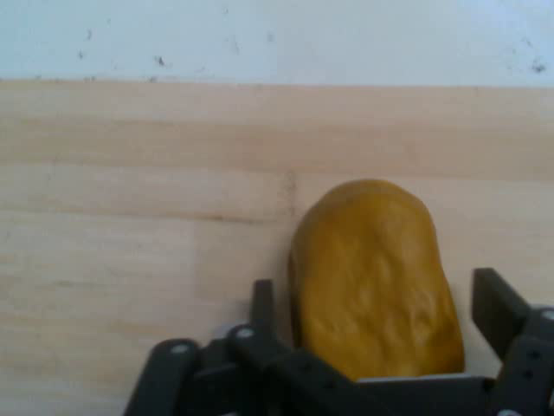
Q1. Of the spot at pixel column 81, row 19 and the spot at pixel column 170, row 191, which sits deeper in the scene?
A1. the spot at pixel column 81, row 19

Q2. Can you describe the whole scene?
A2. A black gripper reaches in from the bottom of the view, with its fingers on either side of a smooth, yellow-brown lump. The lump rests on a pale wooden surface with visible grain. Beyond the wood's edge is a whitish area with a few dark specks.

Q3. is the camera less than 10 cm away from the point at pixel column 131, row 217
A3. no

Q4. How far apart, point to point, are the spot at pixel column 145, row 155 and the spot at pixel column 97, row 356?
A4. 8.9 cm

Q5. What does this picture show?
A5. A rounded, yellow-brown object sits on a light wooden surface between the black fingers of a gripper.

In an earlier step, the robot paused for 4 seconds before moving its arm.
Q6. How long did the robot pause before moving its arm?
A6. 4 seconds

